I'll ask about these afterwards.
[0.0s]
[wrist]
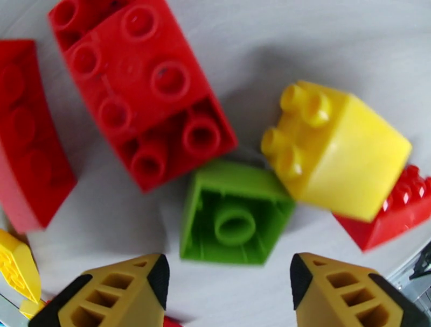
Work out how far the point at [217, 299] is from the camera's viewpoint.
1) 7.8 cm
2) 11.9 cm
2)
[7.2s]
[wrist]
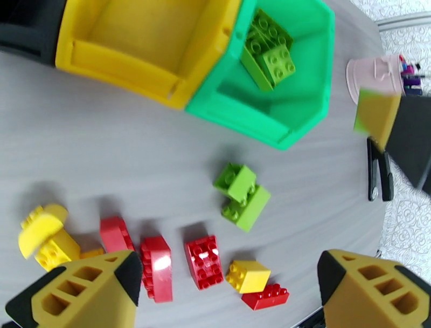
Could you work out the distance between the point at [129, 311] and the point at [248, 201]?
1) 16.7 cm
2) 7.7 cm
1)
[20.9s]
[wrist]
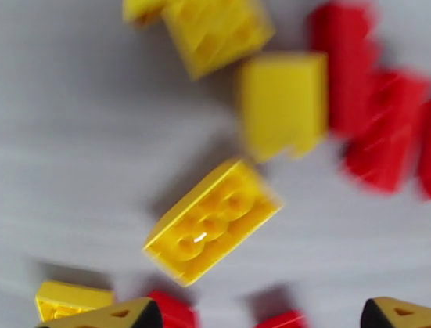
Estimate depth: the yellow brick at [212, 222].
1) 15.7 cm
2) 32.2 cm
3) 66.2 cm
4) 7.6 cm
1)
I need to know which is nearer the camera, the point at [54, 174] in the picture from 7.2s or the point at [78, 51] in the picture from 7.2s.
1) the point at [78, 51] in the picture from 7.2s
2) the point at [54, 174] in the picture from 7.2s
1)
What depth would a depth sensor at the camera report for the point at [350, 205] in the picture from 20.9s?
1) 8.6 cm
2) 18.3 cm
2)
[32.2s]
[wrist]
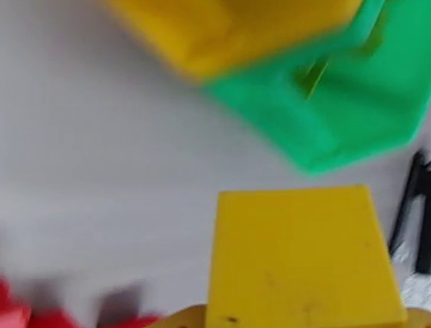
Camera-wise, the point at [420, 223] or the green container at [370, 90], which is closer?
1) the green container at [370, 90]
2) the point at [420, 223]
1)
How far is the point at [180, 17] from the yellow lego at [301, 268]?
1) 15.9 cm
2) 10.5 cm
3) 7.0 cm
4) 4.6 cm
2)
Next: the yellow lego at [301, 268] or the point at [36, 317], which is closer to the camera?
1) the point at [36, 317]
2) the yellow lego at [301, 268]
2)
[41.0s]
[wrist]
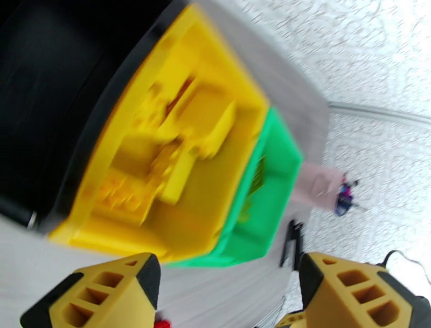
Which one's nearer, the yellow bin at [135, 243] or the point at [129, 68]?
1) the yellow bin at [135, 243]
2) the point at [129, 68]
2)
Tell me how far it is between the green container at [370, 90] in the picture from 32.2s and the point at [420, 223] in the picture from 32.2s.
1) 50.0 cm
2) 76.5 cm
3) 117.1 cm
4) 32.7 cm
4)
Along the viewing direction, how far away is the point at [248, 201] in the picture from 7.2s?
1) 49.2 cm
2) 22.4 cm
2)
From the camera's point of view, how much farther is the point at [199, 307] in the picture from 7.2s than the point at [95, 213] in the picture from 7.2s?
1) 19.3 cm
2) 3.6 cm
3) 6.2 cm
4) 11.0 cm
3)
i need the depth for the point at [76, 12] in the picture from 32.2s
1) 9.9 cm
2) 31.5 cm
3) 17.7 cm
3)
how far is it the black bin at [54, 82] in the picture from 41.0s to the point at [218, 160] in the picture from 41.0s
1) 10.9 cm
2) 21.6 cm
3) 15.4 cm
3)
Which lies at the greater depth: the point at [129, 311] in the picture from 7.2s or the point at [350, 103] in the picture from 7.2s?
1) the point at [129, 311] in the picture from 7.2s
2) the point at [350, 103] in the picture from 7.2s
2)
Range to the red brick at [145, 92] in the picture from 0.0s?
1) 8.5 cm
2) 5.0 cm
2)
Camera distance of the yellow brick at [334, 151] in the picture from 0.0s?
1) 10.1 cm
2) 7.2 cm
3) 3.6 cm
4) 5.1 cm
4)
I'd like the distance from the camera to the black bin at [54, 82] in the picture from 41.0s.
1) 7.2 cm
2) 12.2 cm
2)
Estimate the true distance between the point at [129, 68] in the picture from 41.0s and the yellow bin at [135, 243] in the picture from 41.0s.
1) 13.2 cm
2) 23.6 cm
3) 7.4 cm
1)
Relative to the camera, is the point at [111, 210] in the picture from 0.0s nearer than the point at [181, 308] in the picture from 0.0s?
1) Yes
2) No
1)
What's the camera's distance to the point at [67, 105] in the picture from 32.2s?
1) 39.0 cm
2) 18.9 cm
2)
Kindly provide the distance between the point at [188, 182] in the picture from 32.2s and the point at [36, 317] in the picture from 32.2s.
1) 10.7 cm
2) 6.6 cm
1)
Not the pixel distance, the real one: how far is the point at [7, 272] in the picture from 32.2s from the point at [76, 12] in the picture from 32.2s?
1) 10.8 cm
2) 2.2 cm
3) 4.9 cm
1)
